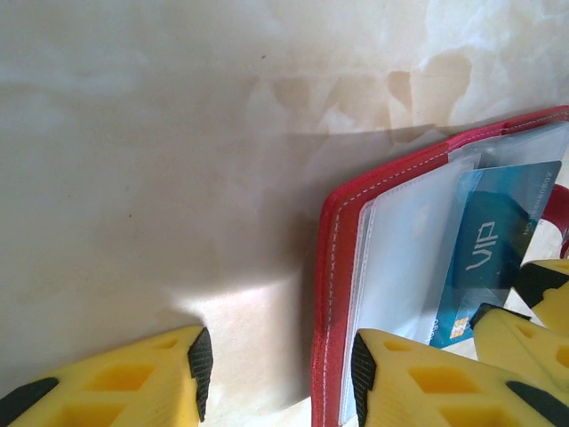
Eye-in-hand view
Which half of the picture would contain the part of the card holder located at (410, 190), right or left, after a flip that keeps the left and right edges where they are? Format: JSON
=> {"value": "right"}
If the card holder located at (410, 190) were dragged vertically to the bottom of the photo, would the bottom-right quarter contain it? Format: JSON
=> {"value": "yes"}
